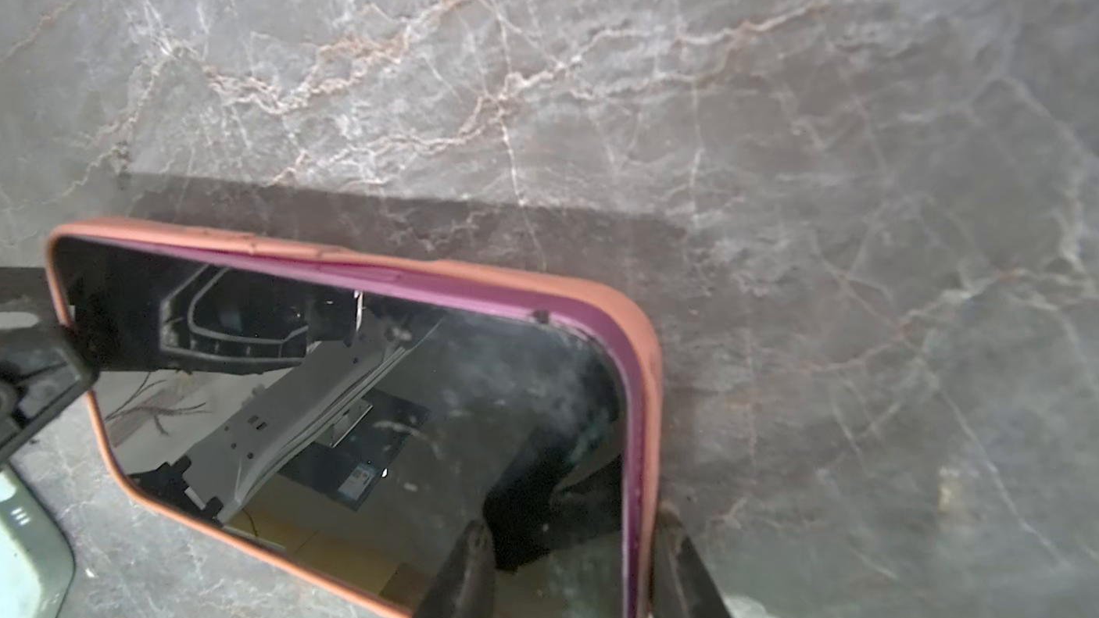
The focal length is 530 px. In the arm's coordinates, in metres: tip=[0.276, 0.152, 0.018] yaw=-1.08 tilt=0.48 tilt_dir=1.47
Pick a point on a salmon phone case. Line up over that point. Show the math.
Salmon phone case: pixel (495, 291)
Where the gripper would land: (570, 537)
Error right in the picture ≈ -0.014 m
Error up in the picture ≈ 0.043 m
Picture right, in the arm's axes = (cos(yaw), sin(yaw)) = (cos(-1.08), sin(-1.08)) = (0.471, -0.882)
Picture up, in the arm's axes = (-sin(yaw), cos(yaw)) = (0.882, 0.471)
Move = error right · picture right + error up · picture up = -0.014 · (0.471, -0.882) + 0.043 · (0.882, 0.471) = (0.031, 0.033) m
Goal = tip + move = (0.276, 0.152) + (0.031, 0.033) = (0.307, 0.185) m
Distance to move = √(0.031² + 0.033²) = 0.045 m
Already lined up (within 0.02 m)? 0.045 ≥ 0.02, so no
